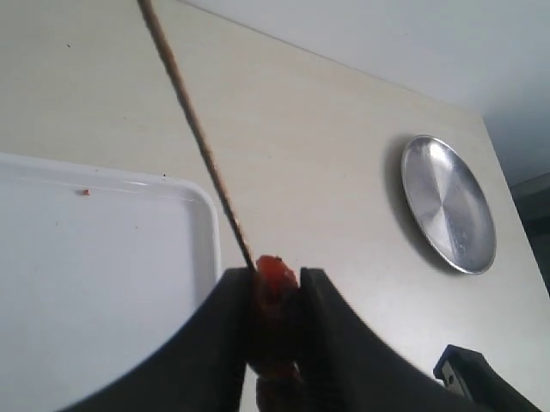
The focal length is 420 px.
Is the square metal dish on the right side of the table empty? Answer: It looks empty, but it's round, not square.
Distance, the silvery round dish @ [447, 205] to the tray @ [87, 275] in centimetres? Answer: ~48.9 cm.
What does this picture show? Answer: A dark gripper holds something reddish over a pale table with a white tray, a round metal dish and a long thin brown rod.
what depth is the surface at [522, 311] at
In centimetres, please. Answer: ~61.7 cm.
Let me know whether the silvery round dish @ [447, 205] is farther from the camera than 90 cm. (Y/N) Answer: N.
